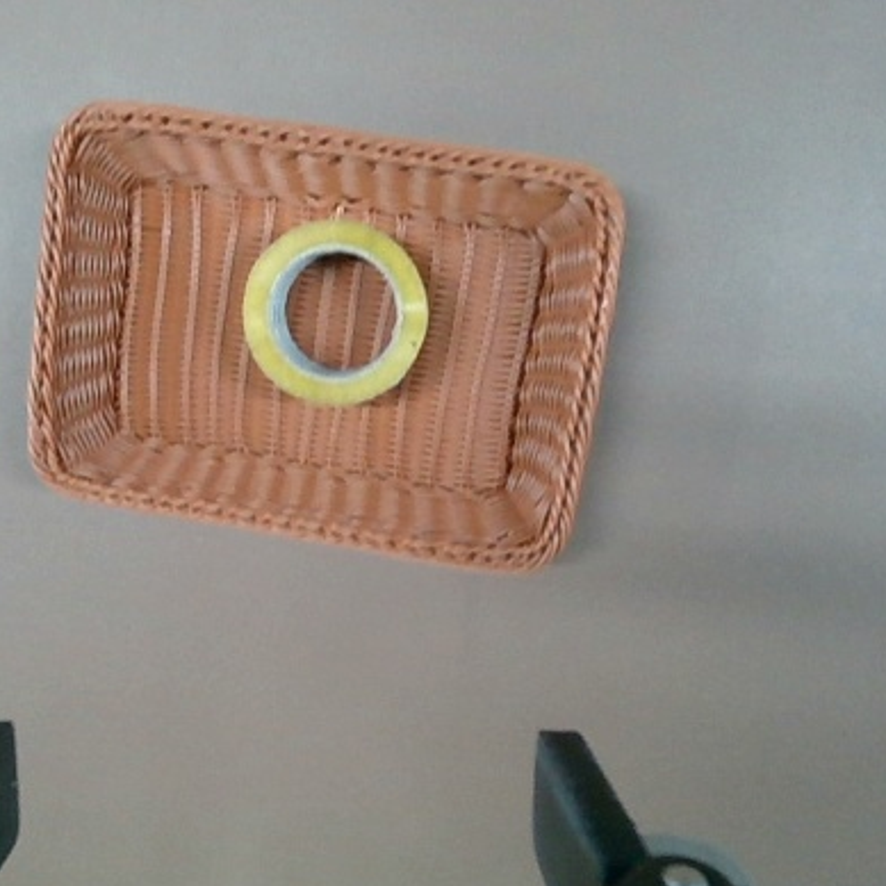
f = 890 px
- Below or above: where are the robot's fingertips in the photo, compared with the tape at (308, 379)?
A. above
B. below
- B
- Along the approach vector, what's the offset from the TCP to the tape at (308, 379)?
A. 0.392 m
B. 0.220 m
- A
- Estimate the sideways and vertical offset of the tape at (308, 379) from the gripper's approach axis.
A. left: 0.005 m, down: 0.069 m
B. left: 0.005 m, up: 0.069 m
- B
